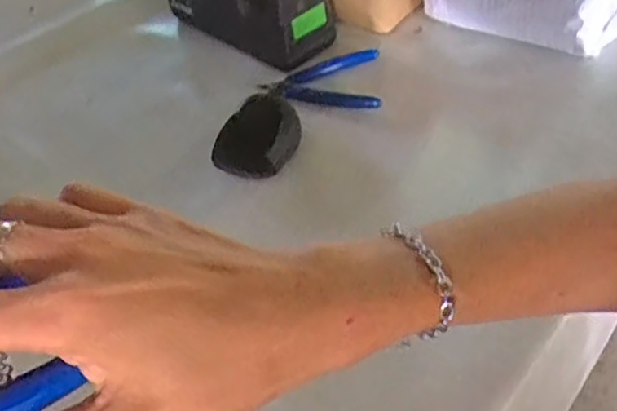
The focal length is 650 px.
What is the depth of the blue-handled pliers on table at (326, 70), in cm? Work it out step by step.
Opposite edges: (259, 87), (379, 52)
Physical span: about 12.4 cm
Apparent span = sqrt((379 - 259)^2 + (87 - 52)^2) = 125 px
Depth = focal length * physical span / apparent span = 650 * 12.4 / 125 = 64.5 cm
